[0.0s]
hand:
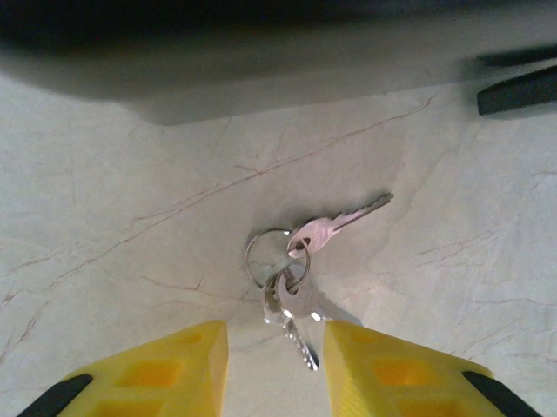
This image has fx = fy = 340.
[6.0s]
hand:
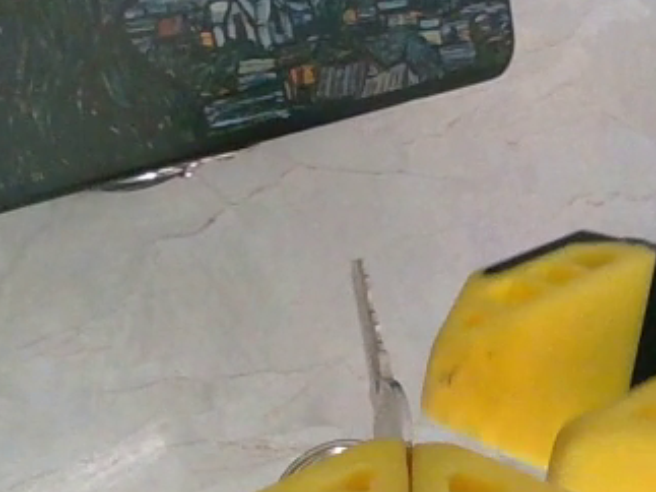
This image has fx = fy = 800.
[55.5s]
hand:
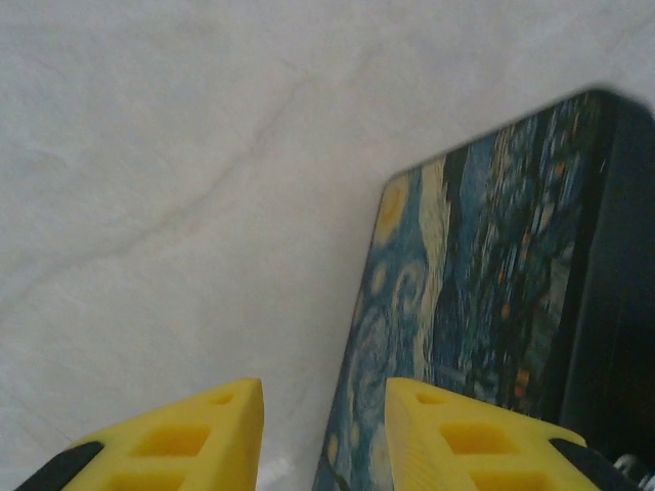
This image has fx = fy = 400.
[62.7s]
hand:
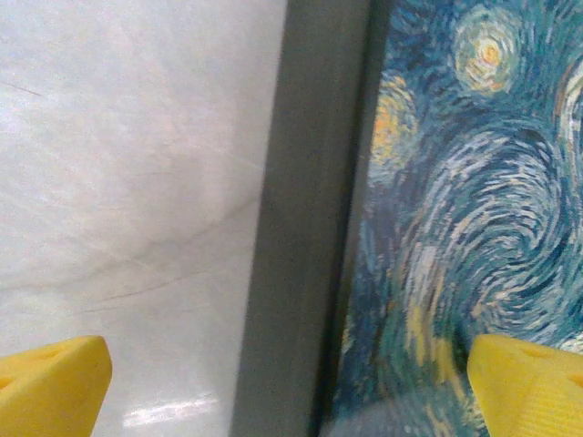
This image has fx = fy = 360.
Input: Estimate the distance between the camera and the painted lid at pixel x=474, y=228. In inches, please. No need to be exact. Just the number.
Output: 4
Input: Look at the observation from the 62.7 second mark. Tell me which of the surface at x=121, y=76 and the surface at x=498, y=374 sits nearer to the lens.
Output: surface at x=498, y=374
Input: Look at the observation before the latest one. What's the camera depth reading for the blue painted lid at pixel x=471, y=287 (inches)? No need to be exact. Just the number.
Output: 6
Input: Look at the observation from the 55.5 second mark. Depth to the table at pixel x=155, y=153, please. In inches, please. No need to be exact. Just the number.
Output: 10
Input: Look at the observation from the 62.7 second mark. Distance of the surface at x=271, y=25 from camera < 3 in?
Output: no
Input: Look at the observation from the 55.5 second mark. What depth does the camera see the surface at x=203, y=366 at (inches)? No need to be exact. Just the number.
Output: 10
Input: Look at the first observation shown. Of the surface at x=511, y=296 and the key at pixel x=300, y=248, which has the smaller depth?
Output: key at pixel x=300, y=248
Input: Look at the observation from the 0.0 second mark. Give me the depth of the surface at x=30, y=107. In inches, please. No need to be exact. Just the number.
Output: 3
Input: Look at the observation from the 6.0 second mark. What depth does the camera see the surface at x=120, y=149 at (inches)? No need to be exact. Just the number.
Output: 7
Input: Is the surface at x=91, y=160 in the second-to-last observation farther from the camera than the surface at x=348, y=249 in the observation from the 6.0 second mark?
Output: no
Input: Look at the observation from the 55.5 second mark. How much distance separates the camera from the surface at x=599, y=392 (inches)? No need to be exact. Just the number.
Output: 4
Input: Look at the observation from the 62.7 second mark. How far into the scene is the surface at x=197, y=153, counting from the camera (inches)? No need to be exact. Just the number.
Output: 6
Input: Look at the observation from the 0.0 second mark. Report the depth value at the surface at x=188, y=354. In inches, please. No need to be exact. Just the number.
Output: 3
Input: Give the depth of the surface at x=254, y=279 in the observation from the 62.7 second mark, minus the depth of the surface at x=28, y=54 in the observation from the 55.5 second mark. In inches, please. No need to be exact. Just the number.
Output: -4
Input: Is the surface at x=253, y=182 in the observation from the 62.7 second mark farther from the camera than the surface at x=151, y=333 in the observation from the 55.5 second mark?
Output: no
